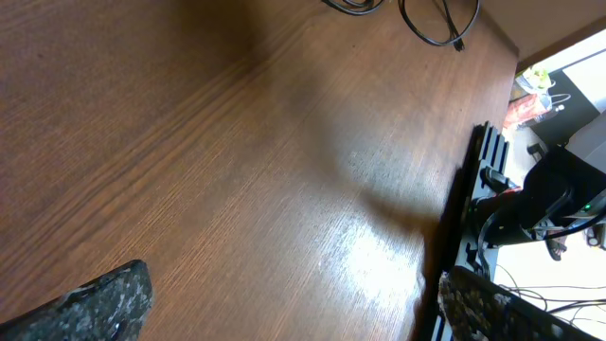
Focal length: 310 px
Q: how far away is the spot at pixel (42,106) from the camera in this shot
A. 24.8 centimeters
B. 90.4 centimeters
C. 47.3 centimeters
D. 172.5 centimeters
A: A. 24.8 centimeters
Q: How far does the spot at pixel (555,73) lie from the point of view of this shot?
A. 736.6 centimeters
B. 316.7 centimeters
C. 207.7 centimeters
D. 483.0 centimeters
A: C. 207.7 centimeters
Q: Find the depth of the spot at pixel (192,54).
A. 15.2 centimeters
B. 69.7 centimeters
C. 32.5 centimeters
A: C. 32.5 centimeters
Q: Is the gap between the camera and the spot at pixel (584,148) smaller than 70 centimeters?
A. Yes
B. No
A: A. Yes
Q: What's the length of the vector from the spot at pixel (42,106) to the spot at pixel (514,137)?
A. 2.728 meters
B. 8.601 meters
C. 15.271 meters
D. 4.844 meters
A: A. 2.728 meters
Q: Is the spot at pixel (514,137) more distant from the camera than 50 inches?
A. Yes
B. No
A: A. Yes
